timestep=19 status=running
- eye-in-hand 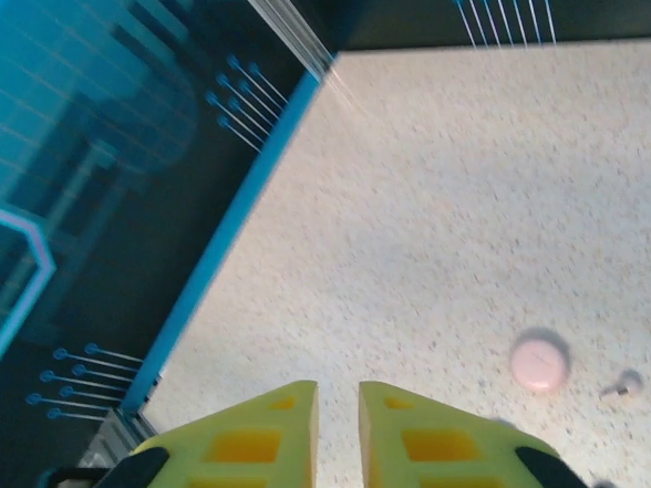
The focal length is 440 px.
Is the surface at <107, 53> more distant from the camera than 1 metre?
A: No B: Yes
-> A
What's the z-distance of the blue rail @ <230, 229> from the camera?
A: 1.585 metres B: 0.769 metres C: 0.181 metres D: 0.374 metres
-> B
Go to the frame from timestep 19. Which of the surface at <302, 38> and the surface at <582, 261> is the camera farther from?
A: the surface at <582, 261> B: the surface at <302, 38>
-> B
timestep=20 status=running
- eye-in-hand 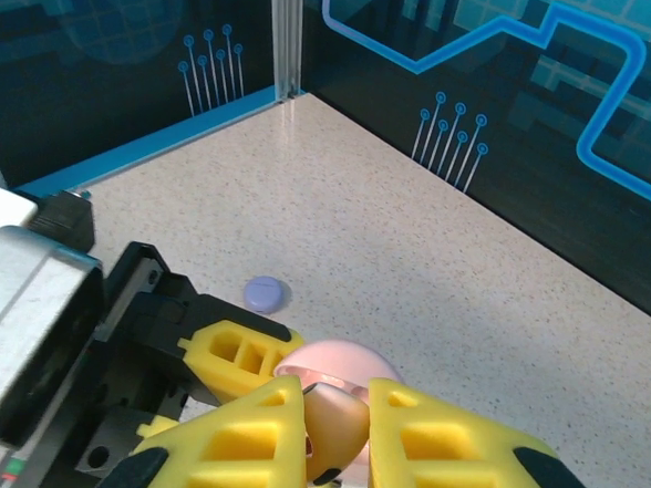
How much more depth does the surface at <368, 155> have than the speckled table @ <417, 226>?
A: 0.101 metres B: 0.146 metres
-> A
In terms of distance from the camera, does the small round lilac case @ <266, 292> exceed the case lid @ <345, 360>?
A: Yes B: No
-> A
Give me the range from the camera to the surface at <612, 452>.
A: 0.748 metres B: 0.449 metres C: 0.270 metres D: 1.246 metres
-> B
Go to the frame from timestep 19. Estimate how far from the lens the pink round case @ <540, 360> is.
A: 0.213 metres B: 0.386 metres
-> B
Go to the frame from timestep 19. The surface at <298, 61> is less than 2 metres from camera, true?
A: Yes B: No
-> A
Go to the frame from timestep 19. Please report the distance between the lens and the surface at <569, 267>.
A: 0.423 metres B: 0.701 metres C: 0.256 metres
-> A
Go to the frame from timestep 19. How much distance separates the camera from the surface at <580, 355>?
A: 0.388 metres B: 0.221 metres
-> A
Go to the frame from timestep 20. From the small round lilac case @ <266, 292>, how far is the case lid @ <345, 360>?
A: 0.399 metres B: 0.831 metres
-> A
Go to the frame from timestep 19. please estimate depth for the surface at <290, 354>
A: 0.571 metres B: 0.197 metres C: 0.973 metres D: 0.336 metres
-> A
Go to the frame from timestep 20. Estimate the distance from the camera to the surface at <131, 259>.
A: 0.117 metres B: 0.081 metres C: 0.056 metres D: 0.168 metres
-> D
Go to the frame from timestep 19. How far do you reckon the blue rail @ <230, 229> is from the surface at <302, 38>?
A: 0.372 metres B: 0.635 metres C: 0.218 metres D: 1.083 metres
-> A
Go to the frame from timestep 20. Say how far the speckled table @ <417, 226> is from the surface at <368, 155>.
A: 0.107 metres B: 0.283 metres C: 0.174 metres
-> C
